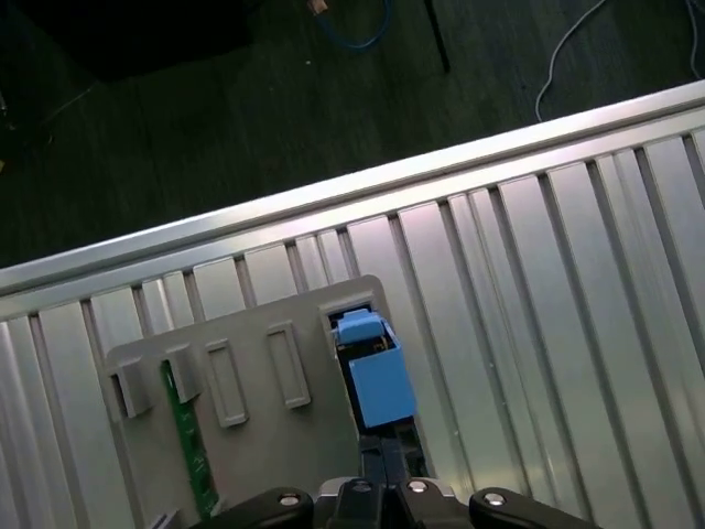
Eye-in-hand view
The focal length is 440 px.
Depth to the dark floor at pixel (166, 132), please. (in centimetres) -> about 113.9 centimetres
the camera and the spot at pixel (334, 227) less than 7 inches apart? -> no
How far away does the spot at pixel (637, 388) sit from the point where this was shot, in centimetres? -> about 32.4 centimetres
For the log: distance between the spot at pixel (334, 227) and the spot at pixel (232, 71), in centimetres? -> about 101.1 centimetres
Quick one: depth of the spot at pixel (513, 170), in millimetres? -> about 330 millimetres
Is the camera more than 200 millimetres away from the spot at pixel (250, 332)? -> yes
